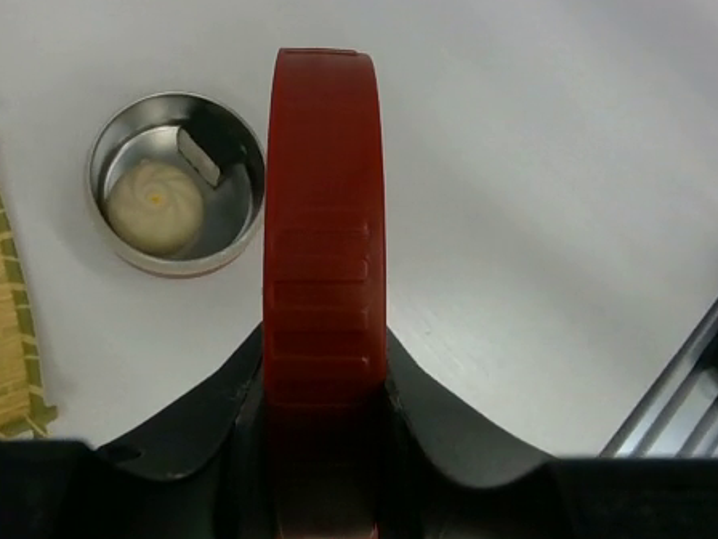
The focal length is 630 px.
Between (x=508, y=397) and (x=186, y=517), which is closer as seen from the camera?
(x=186, y=517)

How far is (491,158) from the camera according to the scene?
0.499 meters

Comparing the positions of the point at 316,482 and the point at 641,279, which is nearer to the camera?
the point at 316,482

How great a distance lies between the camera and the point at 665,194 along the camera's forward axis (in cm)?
54.1

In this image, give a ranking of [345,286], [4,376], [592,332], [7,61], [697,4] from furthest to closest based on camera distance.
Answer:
[697,4]
[592,332]
[7,61]
[4,376]
[345,286]

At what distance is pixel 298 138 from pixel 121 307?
1.081 ft

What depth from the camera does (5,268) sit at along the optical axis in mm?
378

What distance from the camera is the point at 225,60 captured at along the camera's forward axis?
1.477 feet

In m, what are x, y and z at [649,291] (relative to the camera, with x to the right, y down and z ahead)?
(0.234, 0.017, 0.519)

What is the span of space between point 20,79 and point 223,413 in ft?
1.345

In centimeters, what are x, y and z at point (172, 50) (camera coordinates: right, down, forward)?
(-13.5, -15.8, 44.0)

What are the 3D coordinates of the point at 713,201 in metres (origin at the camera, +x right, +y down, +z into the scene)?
(0.304, -0.059, 0.554)

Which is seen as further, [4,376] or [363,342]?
[4,376]

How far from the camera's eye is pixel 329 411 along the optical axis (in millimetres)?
106

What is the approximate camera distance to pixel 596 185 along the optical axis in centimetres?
52.3

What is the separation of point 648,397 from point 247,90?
386mm

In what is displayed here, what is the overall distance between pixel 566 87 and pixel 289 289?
1.612ft

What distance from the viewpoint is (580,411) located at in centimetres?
48.4

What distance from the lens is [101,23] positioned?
429mm

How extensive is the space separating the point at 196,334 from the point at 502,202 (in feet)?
0.830

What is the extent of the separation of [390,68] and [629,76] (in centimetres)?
21.9

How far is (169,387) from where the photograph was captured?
40.3cm

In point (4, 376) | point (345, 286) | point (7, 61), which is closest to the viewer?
point (345, 286)
